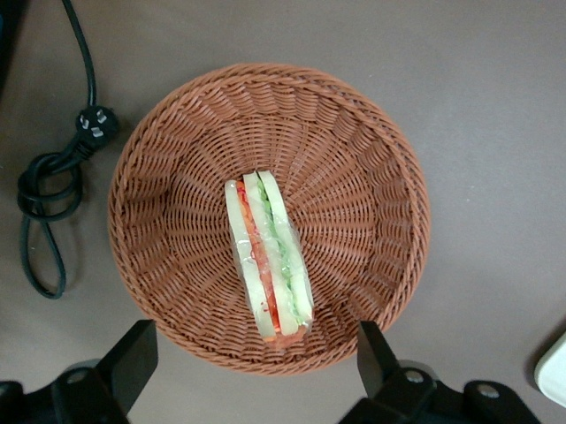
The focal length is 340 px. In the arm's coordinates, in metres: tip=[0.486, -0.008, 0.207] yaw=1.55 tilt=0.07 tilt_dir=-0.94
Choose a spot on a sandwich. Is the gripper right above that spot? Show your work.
Sandwich: at (270, 262)
Where the gripper would land: (277, 251)
Gap right in the image ~ -0.006 m
Gap up in the image ~ -0.008 m
Image right, in the arm's axes = (cos(yaw), sin(yaw)) = (cos(1.55), sin(1.55)) = (0.021, 1.000)
Image up, in the arm's axes = (-sin(yaw), cos(yaw)) = (-1.000, 0.021)
Move = gap right * image right + gap up * image up = -0.006 * (0.021, 1.000) + (-0.008) * (-1.000, 0.021) = (0.008, -0.006) m
Goal = tip + move = (0.486, -0.008) + (0.008, -0.006) = (0.494, -0.014) m
Length of the move = sqrt(0.008**2 + (-0.006)**2) = 0.010 m
Lined up (within 0.02 m)? 0.010 < 0.02, so yes
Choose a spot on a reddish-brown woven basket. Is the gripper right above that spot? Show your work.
Reddish-brown woven basket: at (342, 163)
Where the gripper would land: (277, 251)
Gap right in the image ~ 0.059 m
Gap up in the image ~ 0.066 m
Image right, in the arm's axes = (cos(yaw), sin(yaw)) = (cos(1.55), sin(1.55)) = (0.021, 1.000)
Image up, in the arm's axes = (-sin(yaw), cos(yaw)) = (-1.000, 0.021)
Move = gap right * image right + gap up * image up = 0.059 * (0.021, 1.000) + 0.066 * (-1.000, 0.021) = (-0.065, 0.060) m
Goal = tip + move = (0.486, -0.008) + (-0.065, 0.060) = (0.421, 0.052) m
Length of the move = sqrt((-0.065)**2 + 0.060**2) = 0.088 m
Lined up (within 0.02 m)? 0.088 >= 0.02, so no
